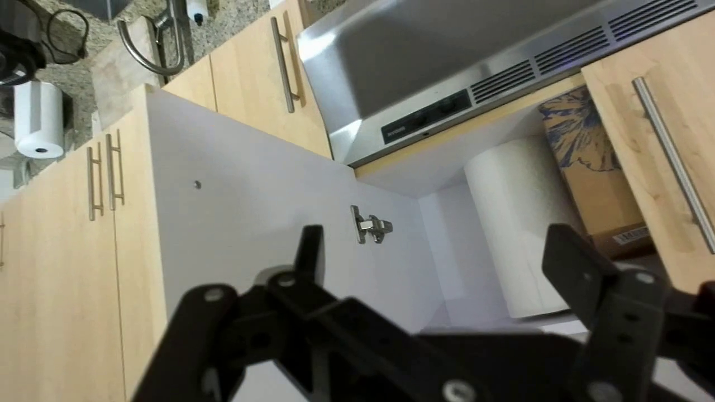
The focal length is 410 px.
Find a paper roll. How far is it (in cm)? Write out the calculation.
Location: (520, 194)
Edge pixels: (505, 143), (558, 310)
Apparent span = sqrt((558 - 505)^2 + (310 - 143)^2) = 175 px
True span: about 27.6 cm
Depth = focal length * true span / apparent span = 410 * 27.6 / 175 = 64.7 cm
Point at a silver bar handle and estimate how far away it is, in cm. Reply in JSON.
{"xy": [115, 194], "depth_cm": 98.4}
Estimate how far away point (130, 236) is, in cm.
95.3
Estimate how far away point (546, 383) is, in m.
0.082
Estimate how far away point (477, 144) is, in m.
0.663
